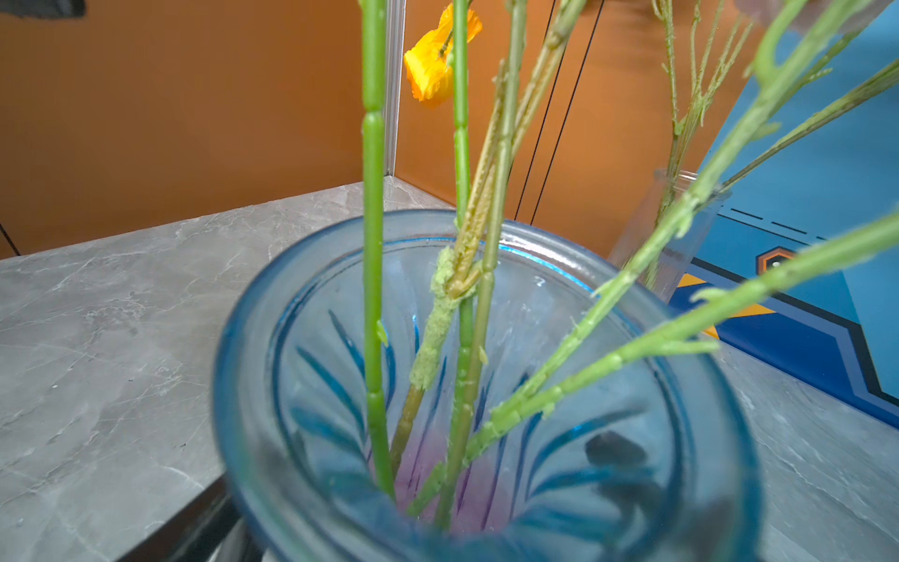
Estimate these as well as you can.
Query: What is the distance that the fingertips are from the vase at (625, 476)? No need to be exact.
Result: around 0.05 metres
